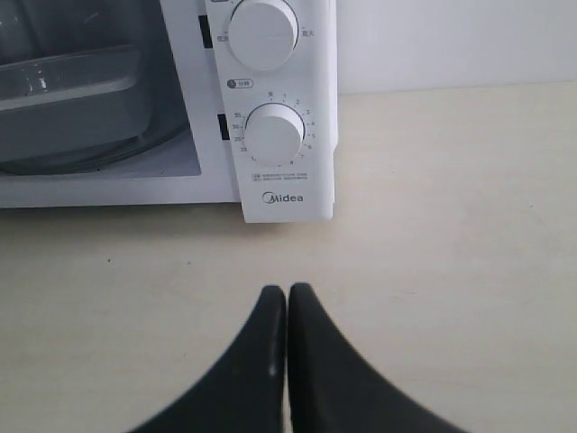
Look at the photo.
**Question:** Tell me how far into the scene the Midea logo at pixel <282, 197> sits, measured from the camera.
**Answer:** Estimated at 377 mm.

**Question:** depth from camera for pixel <127, 132>
**Answer:** I'd estimate 449 mm.

**Question:** Give the 3D distance separating pixel <270, 149> and the Midea logo at pixel <282, 197>.
**Answer:** They're about 55 mm apart.

